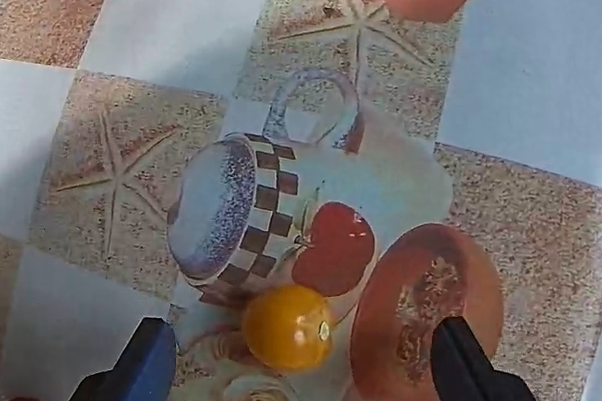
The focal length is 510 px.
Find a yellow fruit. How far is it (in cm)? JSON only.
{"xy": [288, 319], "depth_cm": 12.4}
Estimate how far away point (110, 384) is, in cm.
8.9
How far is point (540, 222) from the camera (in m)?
0.132
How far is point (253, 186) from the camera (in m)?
0.150
